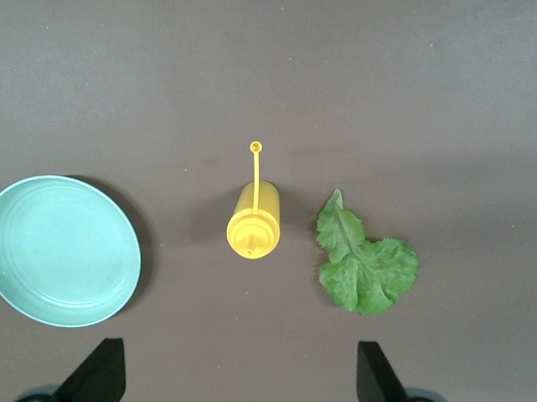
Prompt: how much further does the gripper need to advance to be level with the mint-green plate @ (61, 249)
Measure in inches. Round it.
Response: Roughly 13 inches.

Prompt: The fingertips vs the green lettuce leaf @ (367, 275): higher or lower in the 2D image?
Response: In the 2D image, the fingertips appear lower than the green lettuce leaf @ (367, 275).

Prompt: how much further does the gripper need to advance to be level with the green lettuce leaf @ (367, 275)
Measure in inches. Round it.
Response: Roughly 13 inches.

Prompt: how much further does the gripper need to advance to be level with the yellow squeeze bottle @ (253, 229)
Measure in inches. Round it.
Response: Roughly 7 inches.

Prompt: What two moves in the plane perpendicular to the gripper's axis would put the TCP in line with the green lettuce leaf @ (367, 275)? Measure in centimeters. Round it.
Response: The gripper should go 14 centimeters right and 7 centimeters down.

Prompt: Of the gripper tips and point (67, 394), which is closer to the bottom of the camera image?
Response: Point (67, 394) is closer to the bottom edge than the gripper tips.

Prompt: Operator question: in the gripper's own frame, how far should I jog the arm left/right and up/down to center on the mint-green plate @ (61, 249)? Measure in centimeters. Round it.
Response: In the gripper's own frame, pointing the fingers straight at the mint-green plate @ (61, 249) calls for a shift of 25 centimeters left and 4 centimeters down.

